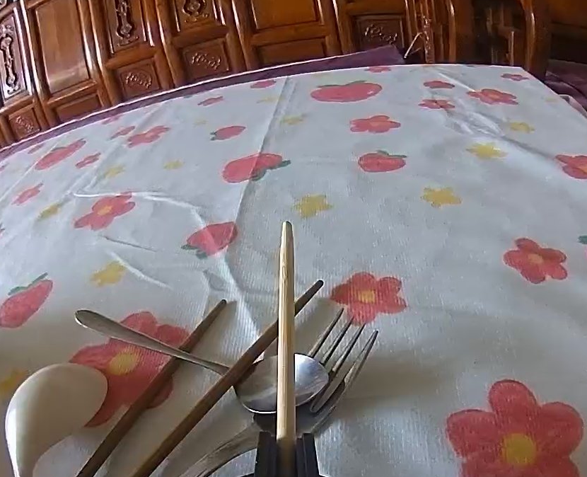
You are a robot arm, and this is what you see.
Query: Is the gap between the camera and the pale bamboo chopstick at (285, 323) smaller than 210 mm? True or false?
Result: true
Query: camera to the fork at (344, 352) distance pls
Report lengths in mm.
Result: Looks like 179 mm.
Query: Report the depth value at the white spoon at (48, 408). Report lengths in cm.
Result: It's 15 cm away.
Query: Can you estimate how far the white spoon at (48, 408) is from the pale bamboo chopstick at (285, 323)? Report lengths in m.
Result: My estimate is 0.11 m.
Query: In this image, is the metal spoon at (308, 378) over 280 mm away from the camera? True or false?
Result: false
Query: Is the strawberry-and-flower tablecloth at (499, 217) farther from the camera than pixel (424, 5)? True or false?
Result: false
